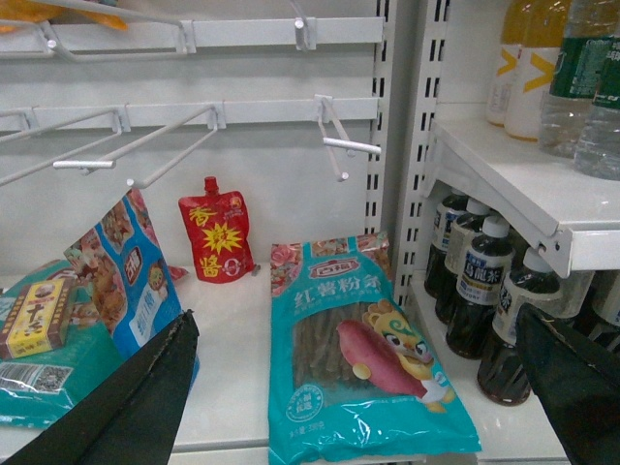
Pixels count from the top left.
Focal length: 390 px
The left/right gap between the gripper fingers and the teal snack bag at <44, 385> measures 28.8 centimeters left.
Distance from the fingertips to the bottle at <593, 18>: 43.4 centimeters.
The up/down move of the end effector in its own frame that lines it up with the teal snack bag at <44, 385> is 25.8 centimeters down.
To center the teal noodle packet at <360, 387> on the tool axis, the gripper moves 3.6 centimeters right and 26.7 centimeters down.
